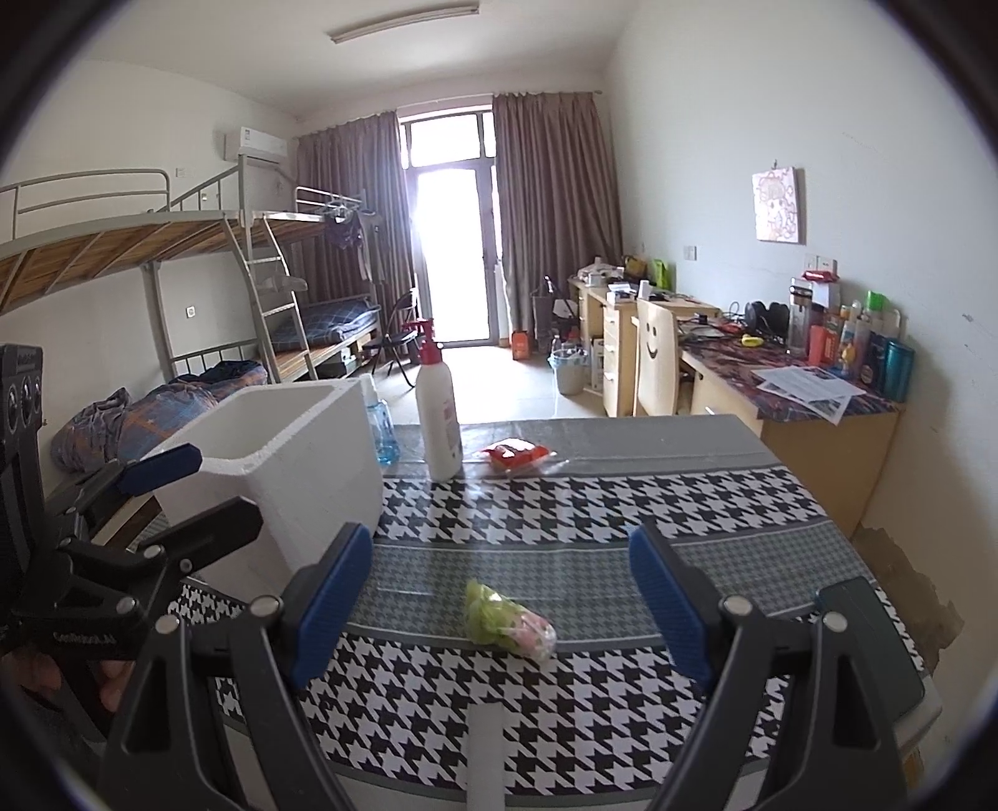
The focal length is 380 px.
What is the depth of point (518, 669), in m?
0.235
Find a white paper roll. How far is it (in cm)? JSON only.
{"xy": [487, 755], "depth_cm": 16.8}
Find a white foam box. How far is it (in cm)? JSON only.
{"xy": [281, 462], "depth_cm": 22.9}
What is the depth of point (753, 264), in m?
1.243
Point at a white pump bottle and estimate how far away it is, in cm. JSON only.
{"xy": [437, 415], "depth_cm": 42.9}
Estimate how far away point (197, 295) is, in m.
2.081
